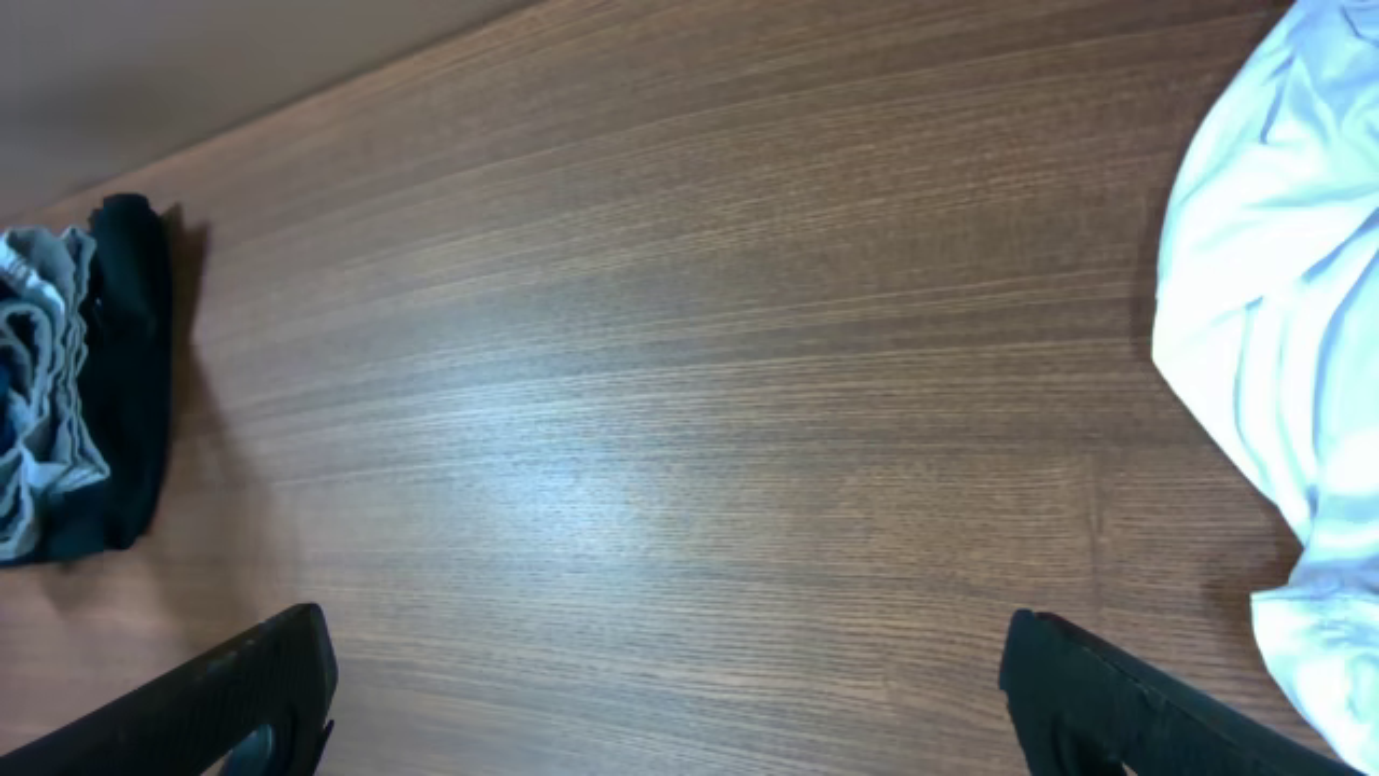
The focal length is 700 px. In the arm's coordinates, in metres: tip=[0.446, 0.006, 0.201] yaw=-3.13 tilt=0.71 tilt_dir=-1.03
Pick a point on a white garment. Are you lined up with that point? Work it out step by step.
White garment: at (1293, 324)
Spot straight below the gripper: (891, 555)
Offset right in the picture ≈ 0.138 m
Offset up in the picture ≈ 0.081 m
Picture right, in the arm's axes = (cos(yaw), sin(yaw)) = (cos(-3.13), sin(-3.13)) = (-1.000, -0.012)
Picture up, in the arm's axes = (-sin(yaw), cos(yaw)) = (0.012, -1.000)
Move = offset right × picture right + offset up × picture up = 0.138 × (-1.000, -0.012) + 0.081 × (0.012, -1.000) = (-0.137, -0.083) m
Target = tip + move = (0.446, 0.006) + (-0.137, -0.083) = (0.309, -0.077) m
Distance to move = √((-0.137)² + (-0.083)²) = 0.160 m
Lined up (within 0.02 m)? 0.160 ≥ 0.02, so no
